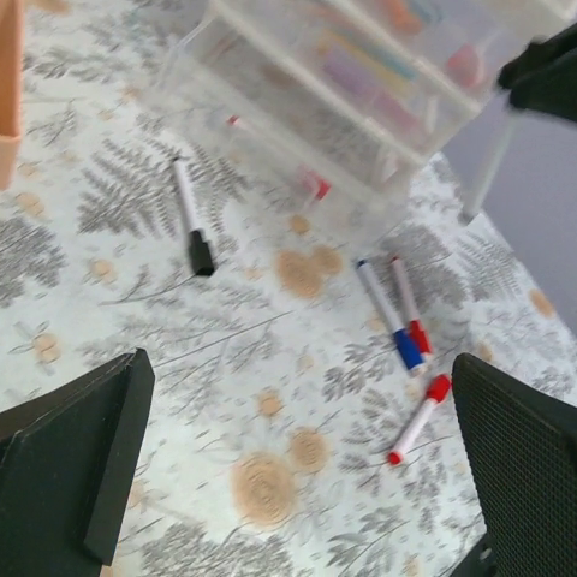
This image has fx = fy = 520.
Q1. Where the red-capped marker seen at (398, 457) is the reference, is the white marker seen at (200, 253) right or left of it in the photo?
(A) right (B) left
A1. (B) left

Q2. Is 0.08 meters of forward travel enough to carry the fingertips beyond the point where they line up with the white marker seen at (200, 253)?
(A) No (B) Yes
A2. (A) No

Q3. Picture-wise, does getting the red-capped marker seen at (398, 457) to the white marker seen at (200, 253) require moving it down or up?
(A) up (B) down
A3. (A) up

